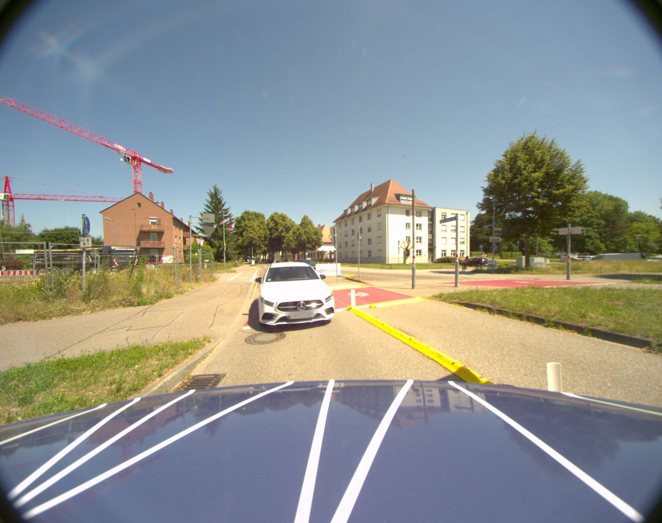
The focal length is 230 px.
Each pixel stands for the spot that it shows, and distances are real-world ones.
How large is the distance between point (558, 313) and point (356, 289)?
24.6 ft

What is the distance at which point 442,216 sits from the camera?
5031cm

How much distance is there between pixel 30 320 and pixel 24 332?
1.68 feet

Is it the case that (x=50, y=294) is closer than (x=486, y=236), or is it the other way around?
(x=50, y=294)

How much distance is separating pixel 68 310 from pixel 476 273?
25.7m

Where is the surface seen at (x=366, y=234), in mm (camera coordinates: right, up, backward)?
(7609, 6624, -52221)

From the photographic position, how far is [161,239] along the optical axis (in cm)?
4048

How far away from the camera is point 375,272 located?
87.6 feet

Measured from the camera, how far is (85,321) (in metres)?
6.24

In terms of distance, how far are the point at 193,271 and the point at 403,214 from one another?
135ft

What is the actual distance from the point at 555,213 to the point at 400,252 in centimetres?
2806

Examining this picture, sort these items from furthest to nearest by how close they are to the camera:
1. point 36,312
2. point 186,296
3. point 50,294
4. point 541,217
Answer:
point 541,217 > point 186,296 > point 50,294 > point 36,312

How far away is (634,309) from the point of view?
19.7 feet

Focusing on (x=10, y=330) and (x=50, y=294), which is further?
(x=50, y=294)

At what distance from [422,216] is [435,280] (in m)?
35.7

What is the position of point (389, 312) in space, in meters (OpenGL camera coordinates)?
(1.70, -1.44, -6.88)

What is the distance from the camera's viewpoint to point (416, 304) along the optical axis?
7.98 m

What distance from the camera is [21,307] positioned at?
6.28 m

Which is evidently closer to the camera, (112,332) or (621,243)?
(112,332)

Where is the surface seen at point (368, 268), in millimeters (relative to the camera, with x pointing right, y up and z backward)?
(5297, -643, -33716)

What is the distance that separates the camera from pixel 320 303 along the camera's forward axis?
509 centimetres

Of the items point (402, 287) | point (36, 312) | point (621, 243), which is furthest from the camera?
point (621, 243)

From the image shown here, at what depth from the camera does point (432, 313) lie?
651cm
